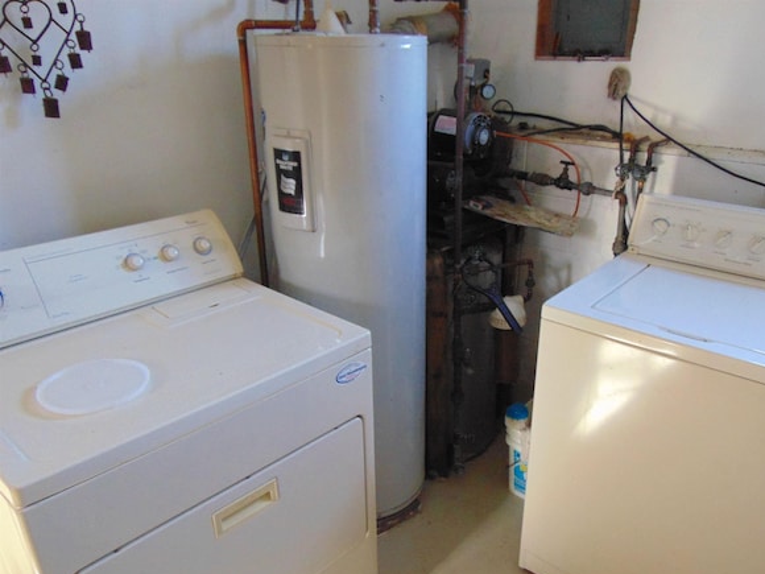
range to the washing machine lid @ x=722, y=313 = 7 ft
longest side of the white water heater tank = 4 ft
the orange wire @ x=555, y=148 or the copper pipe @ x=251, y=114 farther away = The orange wire
